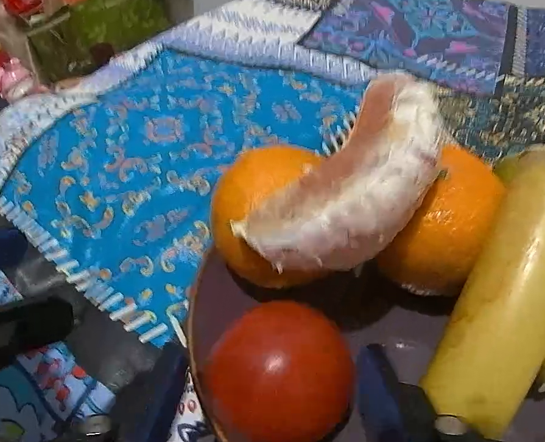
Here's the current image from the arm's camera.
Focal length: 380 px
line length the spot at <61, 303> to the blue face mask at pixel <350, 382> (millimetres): Not in this picture.
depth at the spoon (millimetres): Not in frame.
farther one between the spot at <298, 385> and the spot at <13, 50>: spot at <13, 50>
